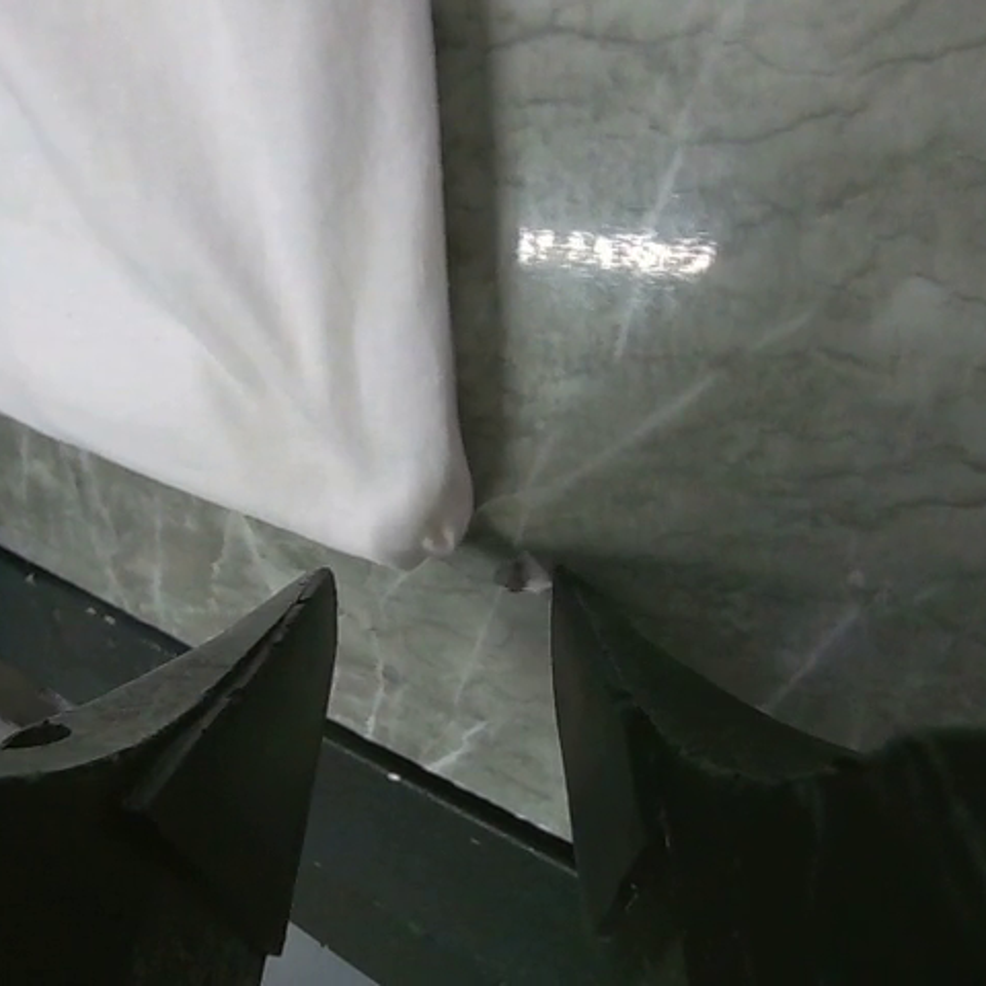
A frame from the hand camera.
Depth-wise, along the approach, the white cloth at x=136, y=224 lies in front of the fingers by 0.05m.
Measured against the claw, the white cloth lies left.
